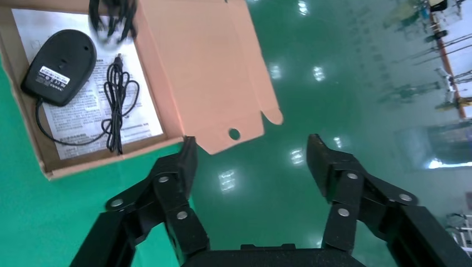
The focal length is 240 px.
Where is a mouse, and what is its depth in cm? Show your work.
Position in the image: (58, 67)
Edges: (44, 101), (79, 31)
Size in the image = sqrt((79 - 44)**2 + (101 - 31)**2) = 78 px
Actual size ~ 10.8 cm
Distance from the camera = focal length * actual size / size in the image = 240 * 10.8 / 78 = 33.2 cm
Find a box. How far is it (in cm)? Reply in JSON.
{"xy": [206, 72], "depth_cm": 42.2}
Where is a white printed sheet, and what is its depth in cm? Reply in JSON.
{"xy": [84, 105], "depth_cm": 34.2}
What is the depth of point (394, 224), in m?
0.097
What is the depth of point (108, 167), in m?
0.349
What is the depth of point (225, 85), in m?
0.441
